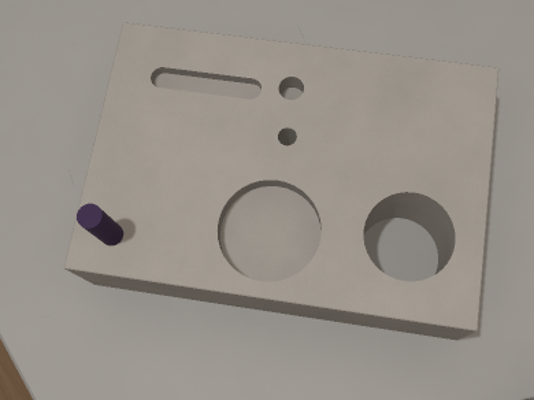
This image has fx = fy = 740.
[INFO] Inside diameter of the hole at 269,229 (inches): 2 inches
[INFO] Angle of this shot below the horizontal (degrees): 74°
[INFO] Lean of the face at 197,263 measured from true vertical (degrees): 90°
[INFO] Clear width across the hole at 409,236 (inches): 2 inches
